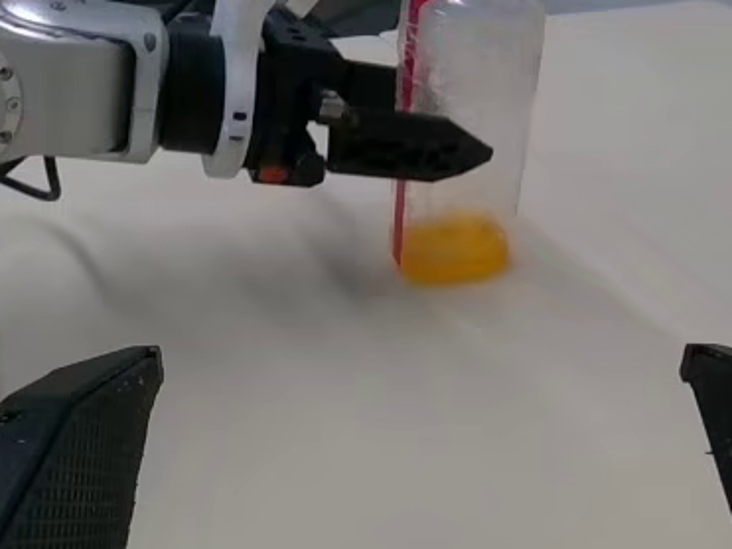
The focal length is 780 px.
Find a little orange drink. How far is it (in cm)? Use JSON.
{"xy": [450, 247], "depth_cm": 37.1}
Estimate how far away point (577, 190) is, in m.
0.455
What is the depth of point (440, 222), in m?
0.366
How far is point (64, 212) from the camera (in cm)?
42.0
